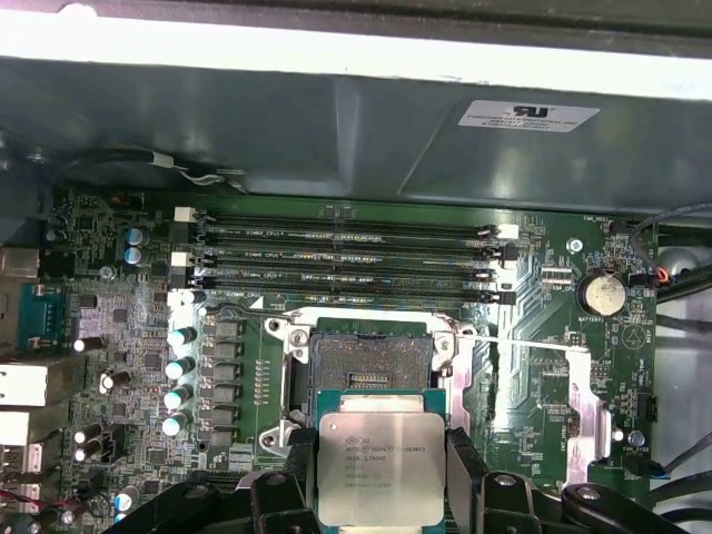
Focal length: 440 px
**Question:** Please report the distance between the lens and the point at [708, 243]. I need it in cm. Round it.
**Answer:** It's roughly 24 cm from the lens.

**Question:** From the camera, how far is the point at [482, 139]? I need it in cm. Round it.
**Answer:** Its depth is about 13 cm.

**Question:** depth from camera for the point at [46, 256]
I need it in cm. Round it.
**Answer:** Its depth is about 19 cm.

**Question:** I'd like the distance from the camera to the point at [92, 237]. I need it in cm. Round it.
**Answer:** It's roughly 21 cm from the lens.

**Question:** Find the depth of the point at [65, 466]. I need it in cm. Round it.
**Answer:** 21 cm, roughly.

